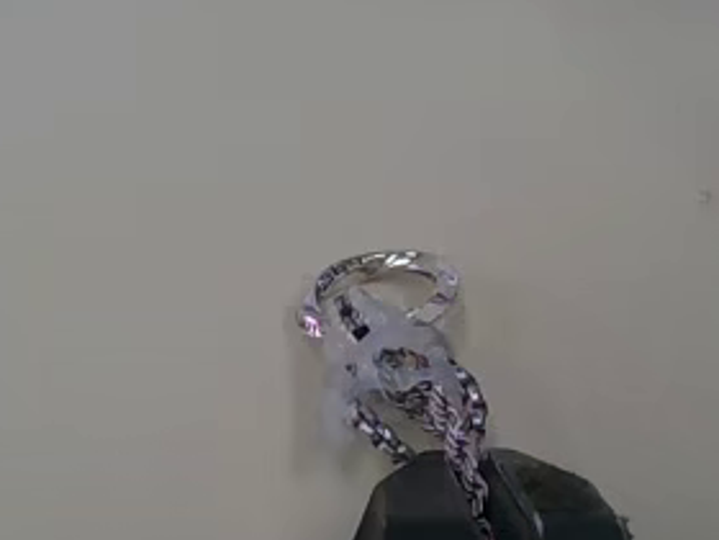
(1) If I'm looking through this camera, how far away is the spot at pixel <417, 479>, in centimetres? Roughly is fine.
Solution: ~9 cm
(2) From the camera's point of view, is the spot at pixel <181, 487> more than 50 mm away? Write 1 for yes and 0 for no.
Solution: 1
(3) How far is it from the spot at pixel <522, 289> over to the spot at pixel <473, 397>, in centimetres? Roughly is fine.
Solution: ~3 cm
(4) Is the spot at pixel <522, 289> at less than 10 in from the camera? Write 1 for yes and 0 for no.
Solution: 1
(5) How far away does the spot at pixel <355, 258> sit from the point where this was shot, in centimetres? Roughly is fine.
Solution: ~13 cm
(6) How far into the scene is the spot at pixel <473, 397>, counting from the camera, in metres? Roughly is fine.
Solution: ~0.10 m
